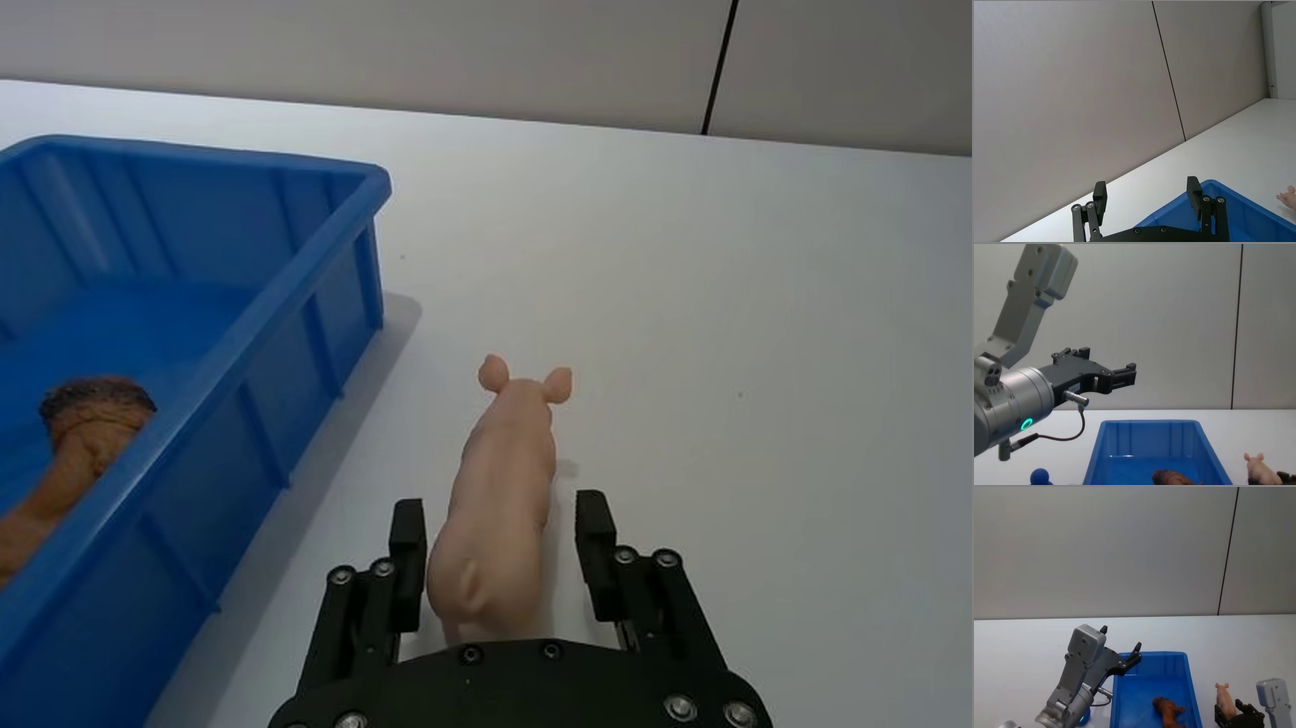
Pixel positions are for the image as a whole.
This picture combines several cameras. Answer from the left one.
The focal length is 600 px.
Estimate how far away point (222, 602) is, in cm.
18.5
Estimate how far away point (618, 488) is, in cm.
21.8
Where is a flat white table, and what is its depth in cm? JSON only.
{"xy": [729, 304], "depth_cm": 29.8}
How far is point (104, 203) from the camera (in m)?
0.284
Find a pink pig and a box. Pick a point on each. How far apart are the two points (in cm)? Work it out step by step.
Pink pig: at (502, 457), depth ≈ 16.5 cm
Box: at (229, 365), depth ≈ 16.3 cm
Gap in the image plane ≈ 7.8 cm
Depth gap = 16.5 − 16.3 = 0.2 cm
Straight-line distance = √(gap in the image plane² + depth gap²) = √(7.8² + 0.2²) = 7.8 cm
